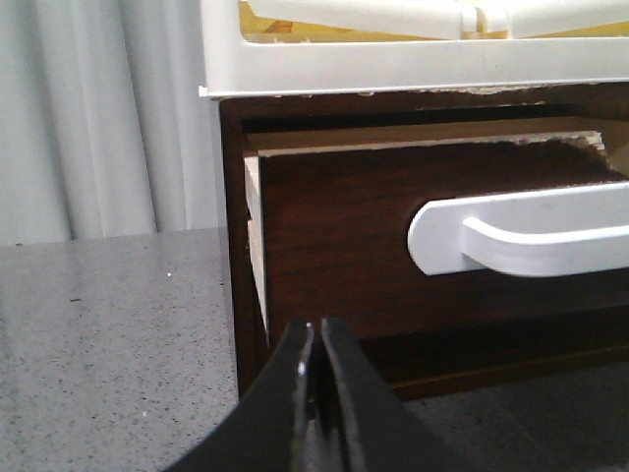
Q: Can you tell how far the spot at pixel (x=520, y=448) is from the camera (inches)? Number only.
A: 11.9
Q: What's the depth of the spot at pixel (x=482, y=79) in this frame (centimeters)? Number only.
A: 29.9
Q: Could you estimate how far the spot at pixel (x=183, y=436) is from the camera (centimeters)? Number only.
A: 32.5
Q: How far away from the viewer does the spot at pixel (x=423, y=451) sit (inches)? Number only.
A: 2.6
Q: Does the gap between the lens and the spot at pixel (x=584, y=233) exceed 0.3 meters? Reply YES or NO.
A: NO
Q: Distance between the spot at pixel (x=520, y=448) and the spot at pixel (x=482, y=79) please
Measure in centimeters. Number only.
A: 22.8
